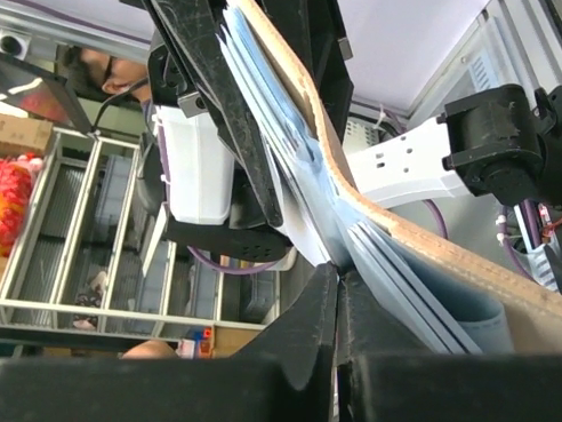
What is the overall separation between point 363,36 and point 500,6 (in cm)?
18.9

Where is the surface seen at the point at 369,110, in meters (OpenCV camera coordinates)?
(0.145, -0.163, 0.792)

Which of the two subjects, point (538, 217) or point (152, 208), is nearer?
point (538, 217)

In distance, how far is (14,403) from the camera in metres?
0.034

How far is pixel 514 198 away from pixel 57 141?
430.3 cm

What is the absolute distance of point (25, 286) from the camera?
3.733 meters

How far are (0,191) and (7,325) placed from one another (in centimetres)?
93.0

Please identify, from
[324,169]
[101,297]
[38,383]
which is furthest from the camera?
[101,297]

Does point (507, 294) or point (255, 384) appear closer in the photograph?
point (255, 384)

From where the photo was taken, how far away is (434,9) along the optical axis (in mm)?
658

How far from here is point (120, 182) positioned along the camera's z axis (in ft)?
13.971

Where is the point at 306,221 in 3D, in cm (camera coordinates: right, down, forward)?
(0.7, 0.3, 13.6)

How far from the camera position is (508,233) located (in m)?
0.522

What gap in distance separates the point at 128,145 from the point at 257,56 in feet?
14.602

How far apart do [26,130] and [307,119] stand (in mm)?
4386

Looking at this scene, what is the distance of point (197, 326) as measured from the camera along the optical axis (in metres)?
3.780

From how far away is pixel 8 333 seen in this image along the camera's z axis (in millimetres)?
3711

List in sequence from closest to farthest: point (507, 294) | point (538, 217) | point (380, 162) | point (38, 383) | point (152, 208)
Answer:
point (38, 383) < point (507, 294) < point (380, 162) < point (538, 217) < point (152, 208)

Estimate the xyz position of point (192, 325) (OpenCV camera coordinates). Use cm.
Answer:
(-63.9, 84.6, 376.6)

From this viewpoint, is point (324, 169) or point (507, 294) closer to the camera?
point (507, 294)

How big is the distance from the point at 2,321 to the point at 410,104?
3693mm

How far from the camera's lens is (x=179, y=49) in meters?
0.185

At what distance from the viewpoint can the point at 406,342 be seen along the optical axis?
3.23 inches
